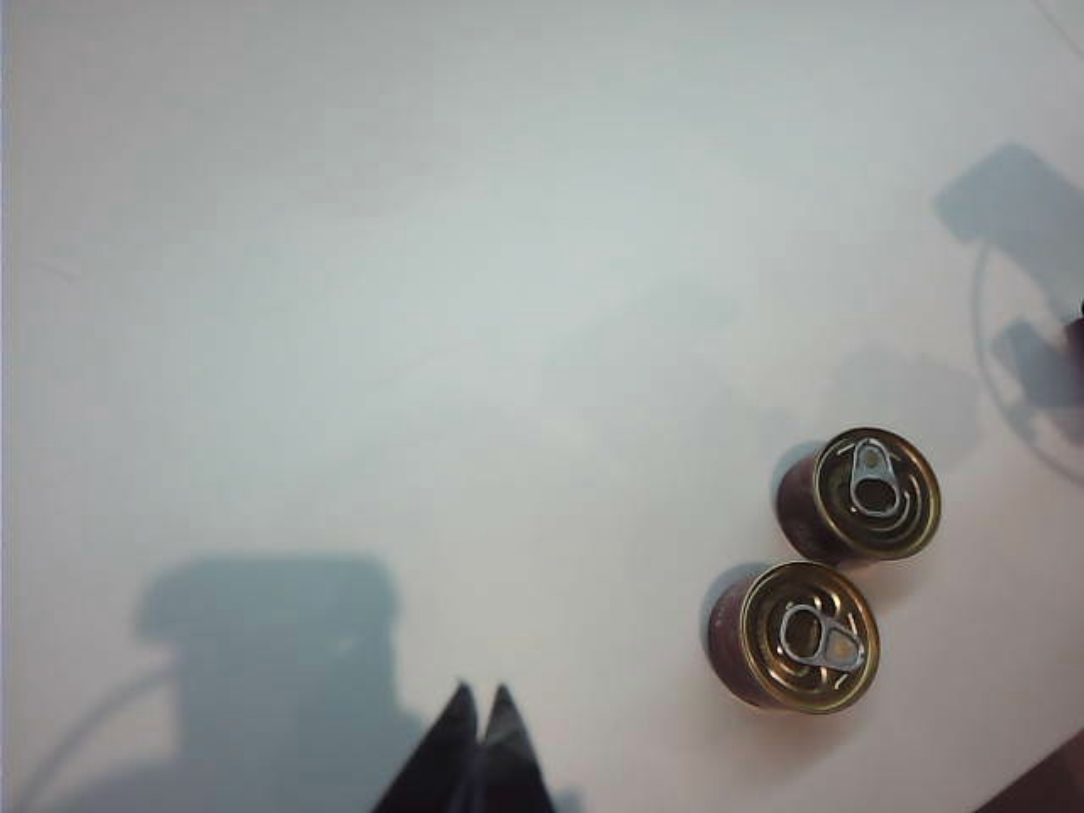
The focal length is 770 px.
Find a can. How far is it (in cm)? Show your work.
Pixel: (791, 630)
Edges: (708, 637), (878, 637)
Size in the image = 878 - 708 = 170 px
Physical size ≈ 6.2 cm
Distance = focal length * physical size / size in the image = 770 * 6.2 / 170 = 28.1 cm
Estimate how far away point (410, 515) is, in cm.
30.9
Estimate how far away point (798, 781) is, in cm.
30.0
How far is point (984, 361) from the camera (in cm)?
38.1
